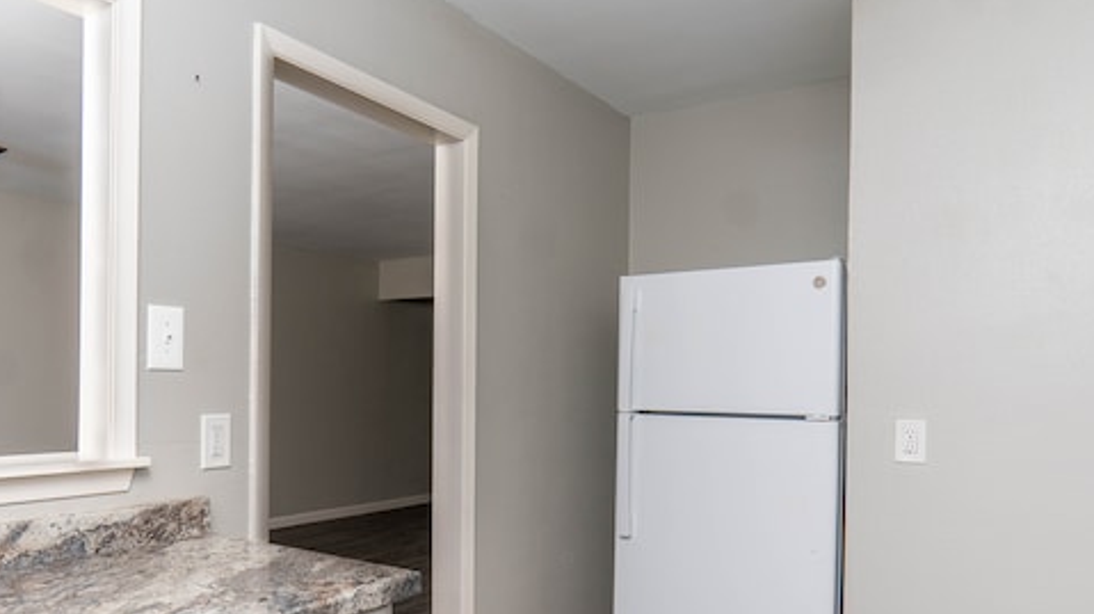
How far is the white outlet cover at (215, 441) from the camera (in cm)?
177.2
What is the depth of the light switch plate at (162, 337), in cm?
167.7
